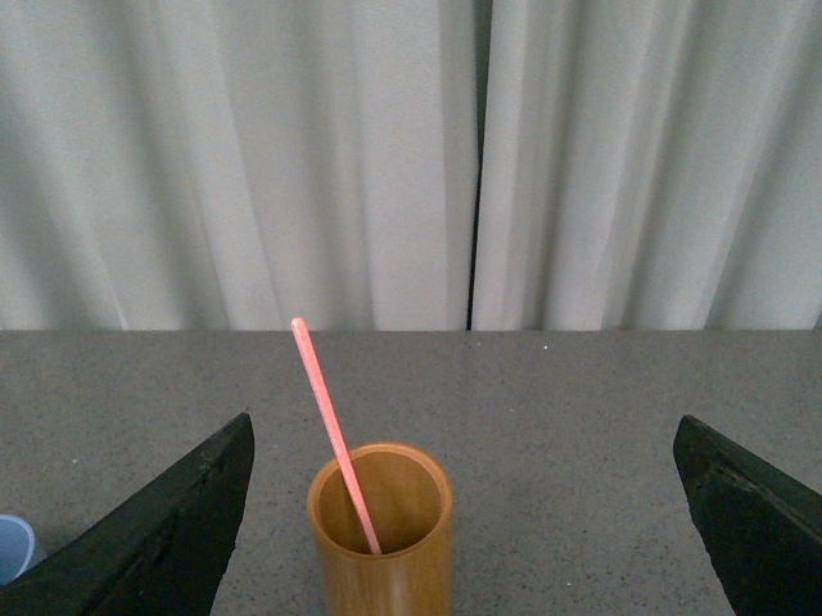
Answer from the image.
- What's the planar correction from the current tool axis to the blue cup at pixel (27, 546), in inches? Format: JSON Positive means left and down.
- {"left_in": 9.5, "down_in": 8.1}
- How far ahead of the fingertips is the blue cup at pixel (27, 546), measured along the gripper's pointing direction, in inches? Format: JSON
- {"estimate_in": 4.6}
